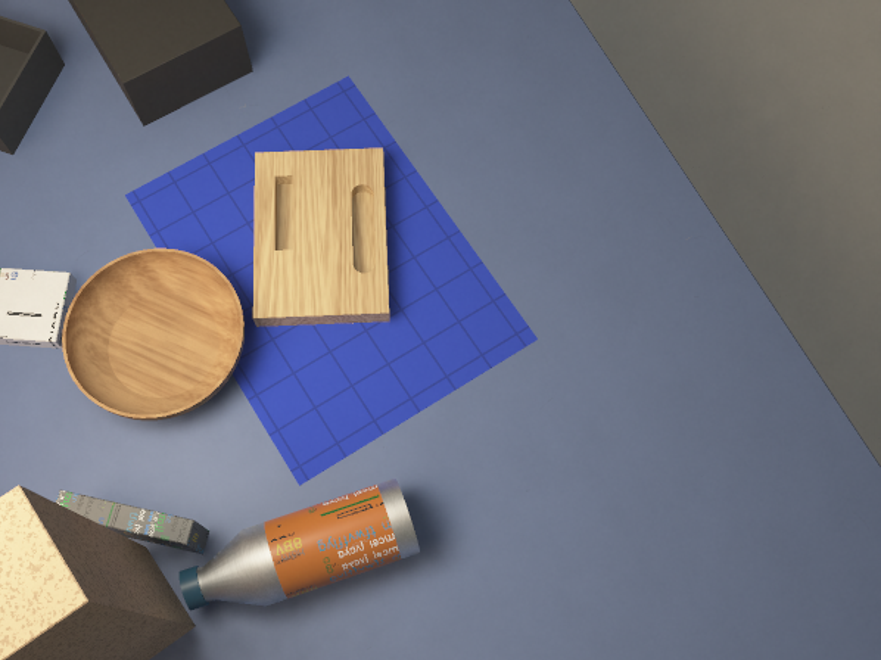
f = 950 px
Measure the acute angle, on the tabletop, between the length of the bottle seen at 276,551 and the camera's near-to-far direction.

Around 66 deg

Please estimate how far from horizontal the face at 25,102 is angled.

Around 90 deg

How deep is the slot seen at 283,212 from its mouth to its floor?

Around 0.6 inches

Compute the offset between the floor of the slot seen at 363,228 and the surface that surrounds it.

Around 0.5 inches

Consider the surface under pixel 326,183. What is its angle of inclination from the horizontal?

Around 0 deg

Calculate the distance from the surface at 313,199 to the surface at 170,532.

Around 12.1 inches

